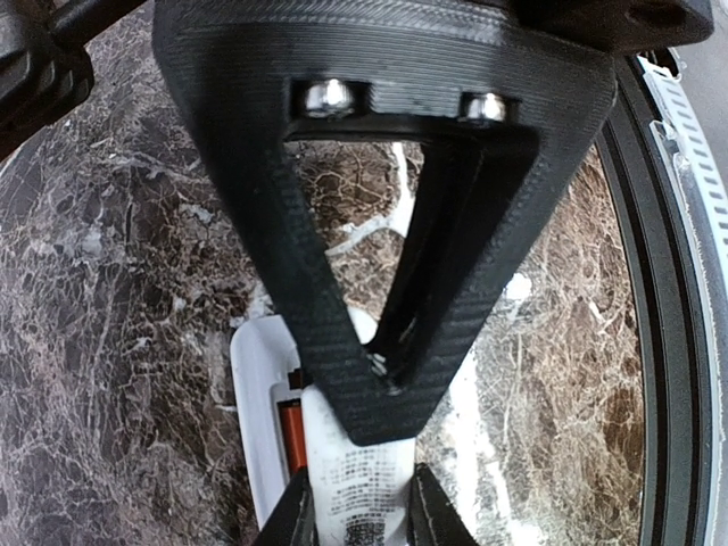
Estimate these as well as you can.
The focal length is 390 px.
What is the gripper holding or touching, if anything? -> a white plastic piece
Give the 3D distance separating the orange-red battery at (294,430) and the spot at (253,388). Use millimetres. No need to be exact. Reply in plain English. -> That's roughly 18mm.
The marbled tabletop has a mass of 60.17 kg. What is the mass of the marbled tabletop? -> The marbled tabletop has a mass of 60.17 kg.
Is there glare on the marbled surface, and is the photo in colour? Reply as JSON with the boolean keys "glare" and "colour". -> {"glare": true, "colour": true}
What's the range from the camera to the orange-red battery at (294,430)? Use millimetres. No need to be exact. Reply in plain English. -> Its depth is about 108mm.
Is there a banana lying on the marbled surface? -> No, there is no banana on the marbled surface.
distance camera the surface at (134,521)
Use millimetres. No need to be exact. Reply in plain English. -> It's about 111mm away.
